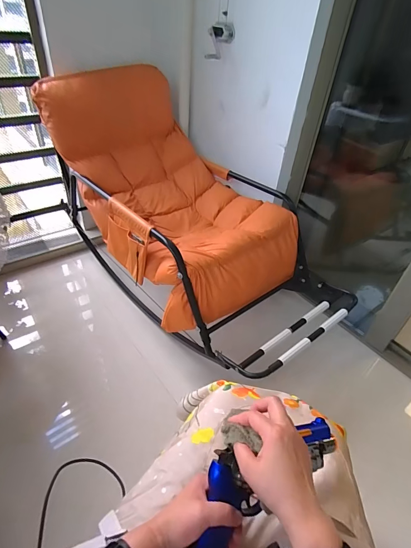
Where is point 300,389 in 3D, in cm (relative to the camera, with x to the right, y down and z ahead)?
(34.0, 41.4, 115.6)

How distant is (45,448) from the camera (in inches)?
57.41

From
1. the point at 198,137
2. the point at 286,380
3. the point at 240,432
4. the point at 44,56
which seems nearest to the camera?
the point at 240,432

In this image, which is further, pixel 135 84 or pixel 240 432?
pixel 135 84

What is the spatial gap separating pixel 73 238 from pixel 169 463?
1423mm

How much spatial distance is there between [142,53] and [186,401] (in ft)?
4.703

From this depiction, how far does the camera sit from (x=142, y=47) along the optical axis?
4.578 ft

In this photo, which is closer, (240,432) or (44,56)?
(240,432)

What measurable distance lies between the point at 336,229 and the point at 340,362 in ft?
1.979

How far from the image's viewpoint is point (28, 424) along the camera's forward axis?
144.7 cm

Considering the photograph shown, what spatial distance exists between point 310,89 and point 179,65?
640 millimetres

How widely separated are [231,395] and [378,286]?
1.053m

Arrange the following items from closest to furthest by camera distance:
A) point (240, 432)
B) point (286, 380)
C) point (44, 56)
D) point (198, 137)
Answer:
1. point (240, 432)
2. point (286, 380)
3. point (44, 56)
4. point (198, 137)

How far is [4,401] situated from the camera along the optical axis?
1.379 meters

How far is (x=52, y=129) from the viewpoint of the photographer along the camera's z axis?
1.209 m

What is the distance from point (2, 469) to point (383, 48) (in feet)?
10.107

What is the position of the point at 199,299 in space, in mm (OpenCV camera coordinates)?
(-20, 83, 1028)

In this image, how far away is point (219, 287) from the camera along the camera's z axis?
106.5 cm

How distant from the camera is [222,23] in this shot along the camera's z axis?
1.238m

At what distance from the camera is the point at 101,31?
4.335 feet

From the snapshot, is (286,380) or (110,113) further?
(110,113)

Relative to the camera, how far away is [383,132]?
2.280 m

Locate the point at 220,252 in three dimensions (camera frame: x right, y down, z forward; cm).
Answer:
(4.8, -7.0, 104.9)
